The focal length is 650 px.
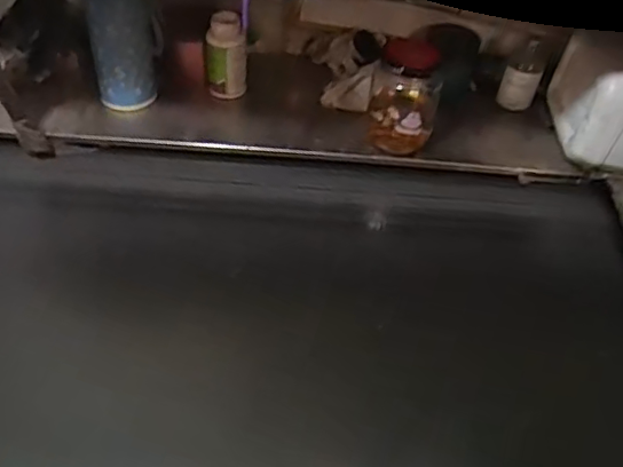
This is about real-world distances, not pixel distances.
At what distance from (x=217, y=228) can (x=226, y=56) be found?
0.25m

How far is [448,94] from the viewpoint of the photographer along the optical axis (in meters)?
0.90

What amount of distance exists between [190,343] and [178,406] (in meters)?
0.06

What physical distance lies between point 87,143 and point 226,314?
0.31m

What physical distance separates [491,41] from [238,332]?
0.56 metres

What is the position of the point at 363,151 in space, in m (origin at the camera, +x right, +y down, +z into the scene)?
(0.064, -0.101, 0.802)

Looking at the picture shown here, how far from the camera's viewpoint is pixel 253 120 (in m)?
0.87

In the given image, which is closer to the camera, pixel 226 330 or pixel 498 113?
pixel 226 330

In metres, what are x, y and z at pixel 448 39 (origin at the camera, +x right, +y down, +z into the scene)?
(0.185, -0.263, 0.884)

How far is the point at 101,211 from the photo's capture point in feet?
2.40

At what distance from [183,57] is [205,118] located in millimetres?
91

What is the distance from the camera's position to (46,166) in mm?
783

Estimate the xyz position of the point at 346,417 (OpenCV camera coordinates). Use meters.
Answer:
(0.033, 0.174, 0.617)

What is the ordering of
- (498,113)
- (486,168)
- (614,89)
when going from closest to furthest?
1. (614,89)
2. (486,168)
3. (498,113)

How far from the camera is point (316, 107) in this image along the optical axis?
89.3 cm

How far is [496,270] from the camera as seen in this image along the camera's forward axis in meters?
0.81

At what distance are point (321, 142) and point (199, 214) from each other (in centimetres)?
18.9

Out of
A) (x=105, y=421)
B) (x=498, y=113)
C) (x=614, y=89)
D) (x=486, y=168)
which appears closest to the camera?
(x=105, y=421)

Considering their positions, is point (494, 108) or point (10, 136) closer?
point (10, 136)

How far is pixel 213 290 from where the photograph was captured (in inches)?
25.82

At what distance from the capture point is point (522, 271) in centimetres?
79.7

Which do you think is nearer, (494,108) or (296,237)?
(296,237)

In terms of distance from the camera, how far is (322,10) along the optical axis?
35.92 inches
